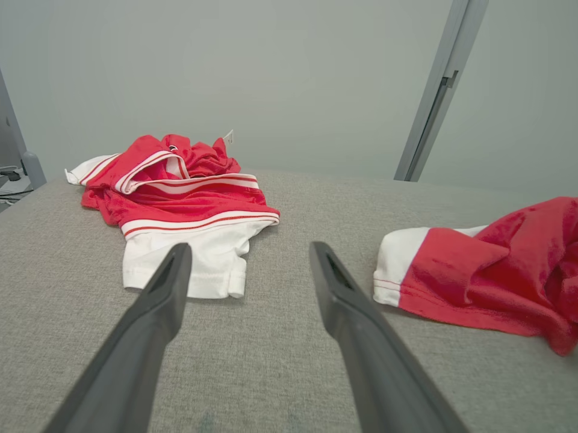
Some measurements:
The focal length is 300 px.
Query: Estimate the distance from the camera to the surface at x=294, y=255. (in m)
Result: 0.264 m
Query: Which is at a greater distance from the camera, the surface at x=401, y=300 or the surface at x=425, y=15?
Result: the surface at x=425, y=15
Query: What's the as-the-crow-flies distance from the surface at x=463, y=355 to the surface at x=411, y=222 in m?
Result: 0.163 m
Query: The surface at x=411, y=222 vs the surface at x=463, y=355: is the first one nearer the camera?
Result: no
